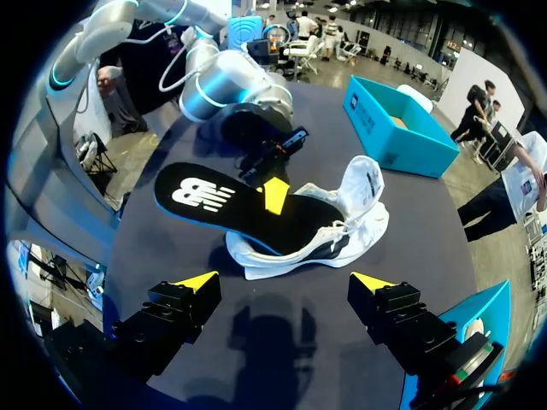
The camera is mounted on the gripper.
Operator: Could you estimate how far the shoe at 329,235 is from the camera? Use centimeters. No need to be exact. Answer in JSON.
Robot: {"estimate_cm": 23}
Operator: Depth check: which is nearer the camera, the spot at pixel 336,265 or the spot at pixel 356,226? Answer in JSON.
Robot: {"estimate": "spot at pixel 356,226"}
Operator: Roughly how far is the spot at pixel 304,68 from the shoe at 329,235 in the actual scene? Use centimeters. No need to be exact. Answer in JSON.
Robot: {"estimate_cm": 435}
